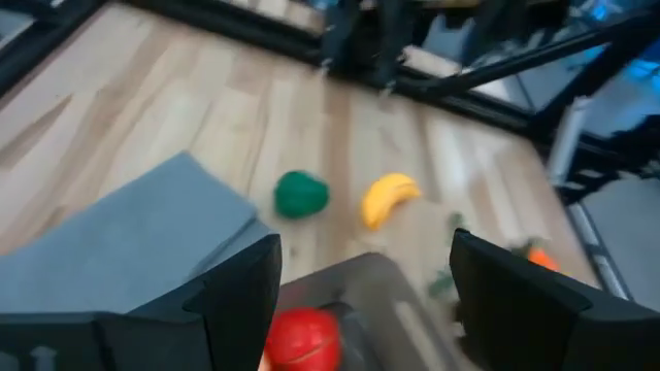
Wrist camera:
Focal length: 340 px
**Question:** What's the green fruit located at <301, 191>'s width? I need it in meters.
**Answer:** The green fruit located at <301, 191>: about 0.053 m.

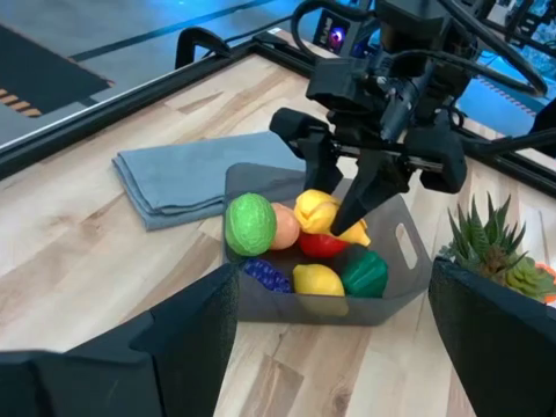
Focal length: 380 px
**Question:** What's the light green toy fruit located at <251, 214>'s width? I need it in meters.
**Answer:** The light green toy fruit located at <251, 214>: about 0.046 m.

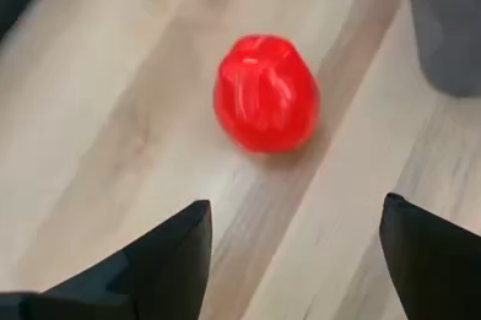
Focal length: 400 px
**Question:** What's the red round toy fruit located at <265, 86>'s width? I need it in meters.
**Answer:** The red round toy fruit located at <265, 86>: about 0.052 m.

